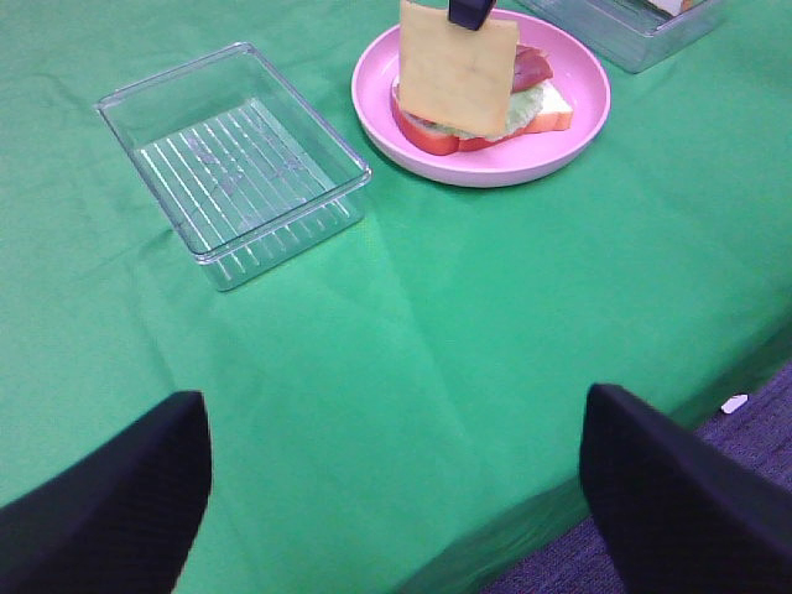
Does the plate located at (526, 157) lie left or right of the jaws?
Right
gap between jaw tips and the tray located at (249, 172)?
40.4 cm
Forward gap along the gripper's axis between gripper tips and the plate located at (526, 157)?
38.6 cm
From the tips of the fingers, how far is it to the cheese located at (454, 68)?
36.1 cm
